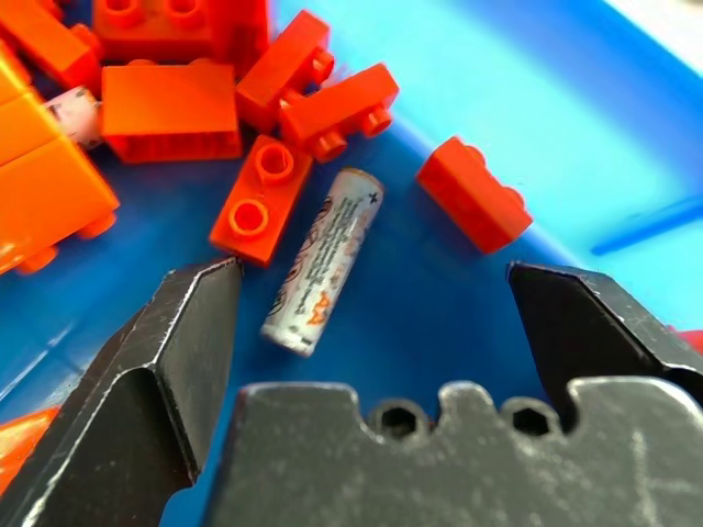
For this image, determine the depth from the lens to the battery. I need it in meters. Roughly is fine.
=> approx. 0.11 metres
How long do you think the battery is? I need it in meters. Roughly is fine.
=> approx. 0.05 metres
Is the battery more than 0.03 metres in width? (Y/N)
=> N
